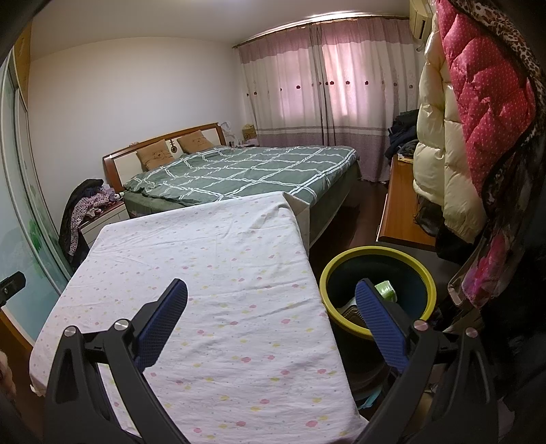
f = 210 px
the surface at column 350, row 156 distance from the surface at column 246, row 233: 178 cm
the surface at column 165, row 132 distance from the surface at column 203, row 333: 288 cm
the surface at column 227, row 379 distance from the surface at column 365, row 332: 20 cm
the surface at column 365, row 332 camera distance: 25 cm
shallower of the surface at column 227, row 379 and the surface at column 203, row 333: the surface at column 227, row 379
depth of the surface at column 350, row 156: 188 cm
